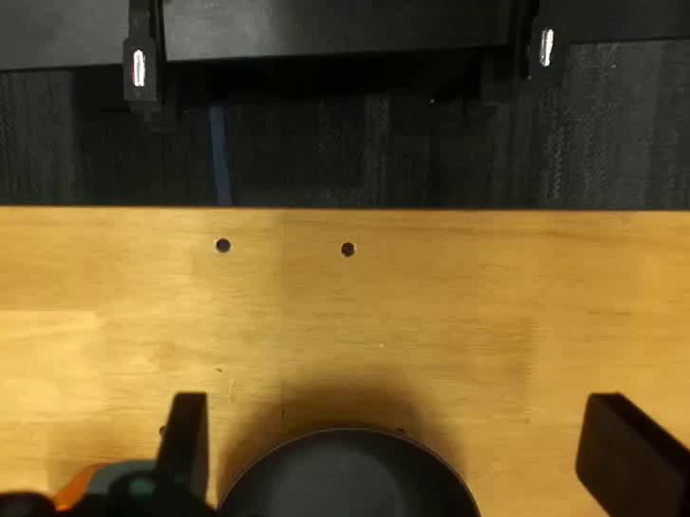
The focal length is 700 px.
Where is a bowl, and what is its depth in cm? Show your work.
Position in the image: (351, 503)
Opposite edges: (223, 500), (474, 500)
Apparent span = 474 - 223 = 251 px
True span ≈ 16.0 cm
Depth = focal length × true span / apparent span = 700 × 16.0 / 251 = 44.6 cm
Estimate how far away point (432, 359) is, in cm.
46.6
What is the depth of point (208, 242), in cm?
45.0
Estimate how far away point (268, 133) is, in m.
1.152
